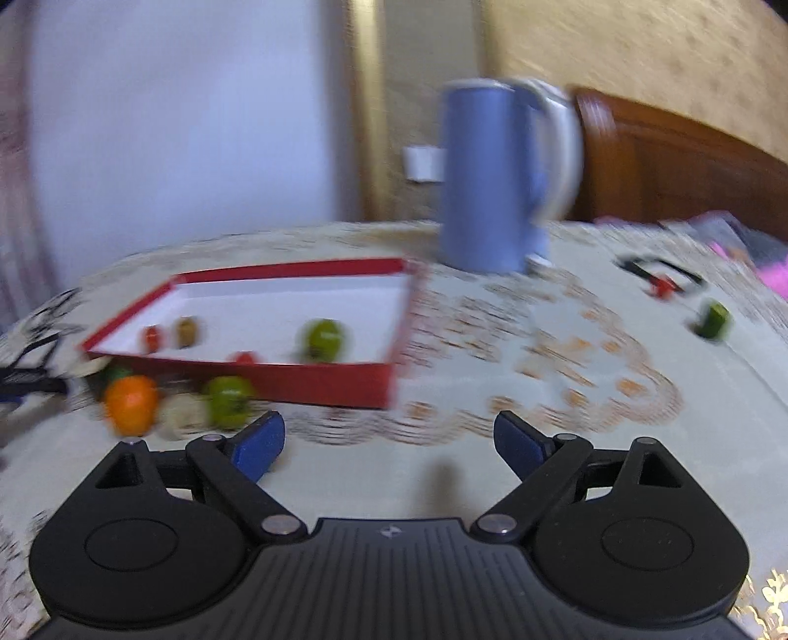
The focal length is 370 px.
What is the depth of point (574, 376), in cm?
23.6
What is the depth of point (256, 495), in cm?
6.5
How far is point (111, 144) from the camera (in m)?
0.814
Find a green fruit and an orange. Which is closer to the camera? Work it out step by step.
Green fruit: at (324, 334), depth ≈ 26.0 cm
Orange: at (129, 399), depth ≈ 19.9 cm
Depths: 19.9 < 26.0
Answer: orange
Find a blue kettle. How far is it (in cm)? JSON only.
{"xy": [512, 139], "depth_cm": 35.1}
